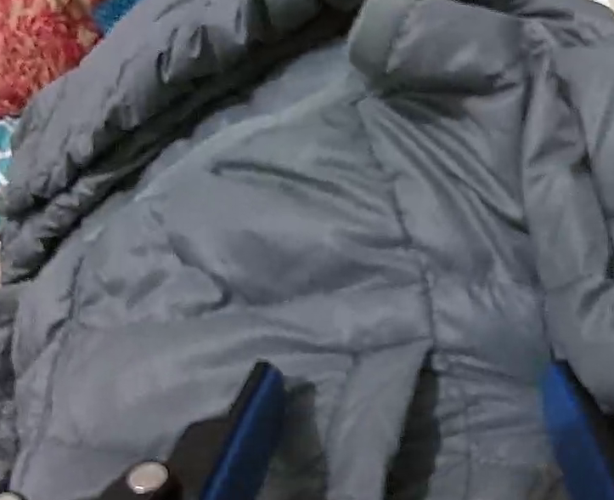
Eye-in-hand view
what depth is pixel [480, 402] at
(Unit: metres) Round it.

Approximately 0.11 metres

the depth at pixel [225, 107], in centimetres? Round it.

Approximately 24 centimetres

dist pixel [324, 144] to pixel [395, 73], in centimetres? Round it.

Approximately 3 centimetres

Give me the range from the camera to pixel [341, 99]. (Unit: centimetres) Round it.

Approximately 16 centimetres

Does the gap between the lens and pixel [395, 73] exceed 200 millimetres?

No

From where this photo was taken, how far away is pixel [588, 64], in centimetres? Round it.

Approximately 11 centimetres

